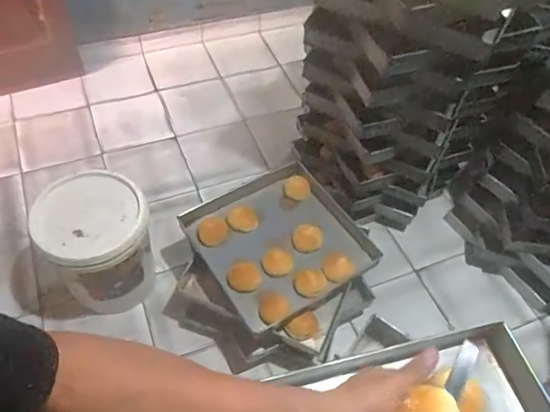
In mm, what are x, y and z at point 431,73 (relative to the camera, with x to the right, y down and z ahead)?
(416, -354, 1286)

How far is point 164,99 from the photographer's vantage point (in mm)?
2285

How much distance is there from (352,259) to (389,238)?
0.340 meters

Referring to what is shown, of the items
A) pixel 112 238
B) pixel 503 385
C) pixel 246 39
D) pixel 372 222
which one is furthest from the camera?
pixel 246 39

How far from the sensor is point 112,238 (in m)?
1.290

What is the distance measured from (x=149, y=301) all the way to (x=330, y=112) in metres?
0.825

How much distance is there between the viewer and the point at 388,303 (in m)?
1.723

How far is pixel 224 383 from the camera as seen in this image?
0.419m

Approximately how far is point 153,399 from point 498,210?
1548 mm

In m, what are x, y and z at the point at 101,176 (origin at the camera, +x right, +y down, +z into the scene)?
(-0.511, -0.087, 1.423)

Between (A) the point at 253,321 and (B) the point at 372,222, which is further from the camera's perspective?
(B) the point at 372,222

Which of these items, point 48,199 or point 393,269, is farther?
point 393,269

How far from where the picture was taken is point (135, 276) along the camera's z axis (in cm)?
139.7

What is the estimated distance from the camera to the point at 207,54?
2.410 metres

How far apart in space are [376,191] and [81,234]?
0.961m

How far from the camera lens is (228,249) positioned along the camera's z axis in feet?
4.974

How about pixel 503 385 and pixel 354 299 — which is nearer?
pixel 503 385

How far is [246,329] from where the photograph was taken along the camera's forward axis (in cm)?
139.1

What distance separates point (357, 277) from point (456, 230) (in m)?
0.521

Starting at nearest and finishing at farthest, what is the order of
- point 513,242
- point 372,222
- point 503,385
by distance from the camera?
point 503,385
point 513,242
point 372,222

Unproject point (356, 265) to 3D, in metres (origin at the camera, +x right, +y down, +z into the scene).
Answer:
(0.252, 0.185, 1.484)

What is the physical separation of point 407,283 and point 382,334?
2.723 feet

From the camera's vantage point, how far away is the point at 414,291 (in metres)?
1.710
